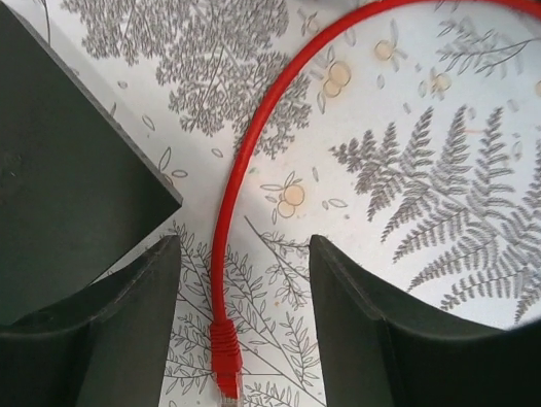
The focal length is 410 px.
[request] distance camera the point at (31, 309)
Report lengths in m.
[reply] 0.152
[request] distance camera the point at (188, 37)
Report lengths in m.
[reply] 0.173
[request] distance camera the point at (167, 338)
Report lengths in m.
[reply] 0.122
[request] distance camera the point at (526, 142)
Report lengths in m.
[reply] 0.211
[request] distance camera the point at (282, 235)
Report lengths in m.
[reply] 0.193
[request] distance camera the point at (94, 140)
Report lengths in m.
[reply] 0.148
